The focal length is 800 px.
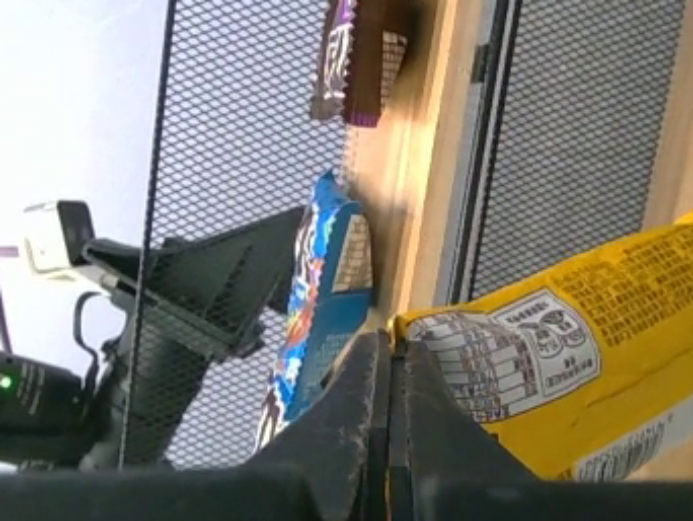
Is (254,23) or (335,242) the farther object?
(254,23)

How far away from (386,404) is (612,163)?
1.220ft

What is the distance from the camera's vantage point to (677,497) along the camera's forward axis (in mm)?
33

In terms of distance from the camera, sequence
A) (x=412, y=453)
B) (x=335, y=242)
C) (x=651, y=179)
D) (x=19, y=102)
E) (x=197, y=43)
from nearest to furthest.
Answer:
(x=412, y=453), (x=335, y=242), (x=197, y=43), (x=651, y=179), (x=19, y=102)

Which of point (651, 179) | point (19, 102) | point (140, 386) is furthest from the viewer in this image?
point (19, 102)

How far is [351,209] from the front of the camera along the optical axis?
0.223m

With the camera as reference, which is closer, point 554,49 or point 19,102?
point 554,49

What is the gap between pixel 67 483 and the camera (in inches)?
1.40

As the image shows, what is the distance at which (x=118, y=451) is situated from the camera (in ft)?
1.624

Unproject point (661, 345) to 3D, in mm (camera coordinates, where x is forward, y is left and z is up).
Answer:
(168, -69, -19)

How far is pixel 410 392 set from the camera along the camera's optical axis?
106 mm

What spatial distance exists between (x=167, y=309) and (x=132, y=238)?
0.427 m

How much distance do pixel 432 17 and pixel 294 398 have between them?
115 millimetres

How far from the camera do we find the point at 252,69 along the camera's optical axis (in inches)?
13.54

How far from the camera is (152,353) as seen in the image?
0.478 m

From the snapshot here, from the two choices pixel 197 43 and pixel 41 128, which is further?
pixel 41 128

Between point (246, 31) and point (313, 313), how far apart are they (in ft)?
0.531

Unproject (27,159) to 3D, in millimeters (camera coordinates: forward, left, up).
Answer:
(826, 321, 103)

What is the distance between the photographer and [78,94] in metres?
0.820

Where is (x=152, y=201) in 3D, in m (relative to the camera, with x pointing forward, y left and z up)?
(0.350, 0.083, 0.025)

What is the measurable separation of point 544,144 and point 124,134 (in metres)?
0.470

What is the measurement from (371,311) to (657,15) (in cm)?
25.4

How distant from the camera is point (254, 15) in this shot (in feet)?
1.109
